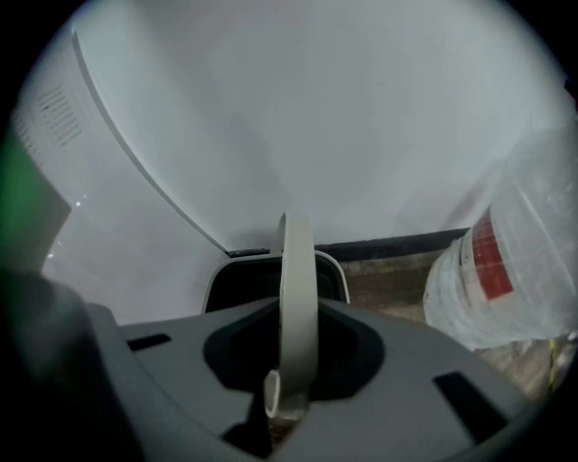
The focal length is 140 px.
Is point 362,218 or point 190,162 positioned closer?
point 190,162

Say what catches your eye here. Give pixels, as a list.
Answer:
- handle [295,290]

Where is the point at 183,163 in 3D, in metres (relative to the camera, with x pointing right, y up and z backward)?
(-0.178, 0.108, -0.173)

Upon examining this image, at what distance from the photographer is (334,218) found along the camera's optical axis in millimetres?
254

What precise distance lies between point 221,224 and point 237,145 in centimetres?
19.4

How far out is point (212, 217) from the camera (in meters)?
0.279

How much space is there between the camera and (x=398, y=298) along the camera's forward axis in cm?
28.9

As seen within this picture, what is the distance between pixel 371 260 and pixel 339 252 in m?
0.116

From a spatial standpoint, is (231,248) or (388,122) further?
(231,248)

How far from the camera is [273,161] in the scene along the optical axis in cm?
17.3

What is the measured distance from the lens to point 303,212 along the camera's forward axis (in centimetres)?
24.7

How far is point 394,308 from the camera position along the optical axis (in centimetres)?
28.1

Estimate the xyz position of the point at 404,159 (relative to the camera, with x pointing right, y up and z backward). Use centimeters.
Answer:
(15.2, 9.7, -14.3)

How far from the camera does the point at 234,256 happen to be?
41.5cm

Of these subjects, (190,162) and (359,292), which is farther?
(359,292)

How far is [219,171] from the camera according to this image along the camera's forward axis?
0.187m

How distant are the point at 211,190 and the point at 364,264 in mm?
419

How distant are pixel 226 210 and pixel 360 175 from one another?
0.818ft
